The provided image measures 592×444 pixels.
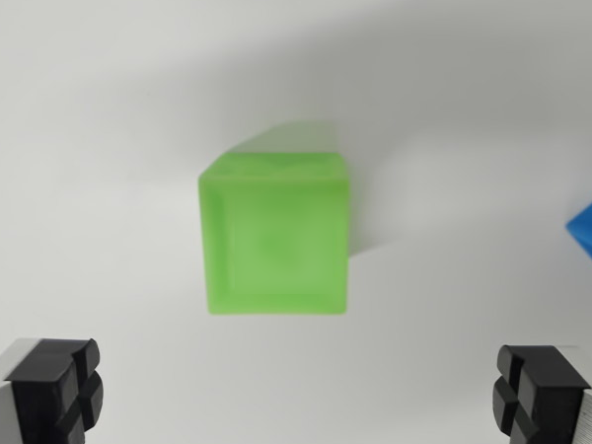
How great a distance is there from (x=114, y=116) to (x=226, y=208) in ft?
0.266

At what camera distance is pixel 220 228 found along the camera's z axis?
18.9cm

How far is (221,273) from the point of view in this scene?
19.5 centimetres

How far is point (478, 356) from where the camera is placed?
0.255 m

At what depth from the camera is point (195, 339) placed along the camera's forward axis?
0.259 metres

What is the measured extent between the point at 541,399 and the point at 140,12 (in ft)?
0.676

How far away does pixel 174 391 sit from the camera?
269 millimetres

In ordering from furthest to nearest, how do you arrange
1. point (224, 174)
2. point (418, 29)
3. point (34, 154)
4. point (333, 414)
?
point (333, 414) > point (34, 154) > point (418, 29) > point (224, 174)

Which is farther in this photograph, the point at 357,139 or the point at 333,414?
the point at 333,414

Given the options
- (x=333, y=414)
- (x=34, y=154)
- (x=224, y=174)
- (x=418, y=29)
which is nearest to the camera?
(x=224, y=174)

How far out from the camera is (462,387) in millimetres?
261

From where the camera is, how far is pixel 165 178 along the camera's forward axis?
0.235 metres

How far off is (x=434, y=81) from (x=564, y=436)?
16.3 cm

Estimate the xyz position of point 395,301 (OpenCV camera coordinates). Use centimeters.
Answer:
(5.0, 4.0, 24.8)

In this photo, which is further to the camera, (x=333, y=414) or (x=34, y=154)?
(x=333, y=414)

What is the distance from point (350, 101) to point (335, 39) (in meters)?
0.026

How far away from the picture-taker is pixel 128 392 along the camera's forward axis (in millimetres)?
270

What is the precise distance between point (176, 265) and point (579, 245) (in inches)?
7.65

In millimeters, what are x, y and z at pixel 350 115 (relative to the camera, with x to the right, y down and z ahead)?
(25, -48, 224)

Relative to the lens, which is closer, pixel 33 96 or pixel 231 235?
pixel 231 235

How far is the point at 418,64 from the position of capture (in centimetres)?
21.6

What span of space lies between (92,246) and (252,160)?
3.71 inches

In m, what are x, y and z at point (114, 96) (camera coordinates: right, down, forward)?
(-0.080, -0.056, 0.226)
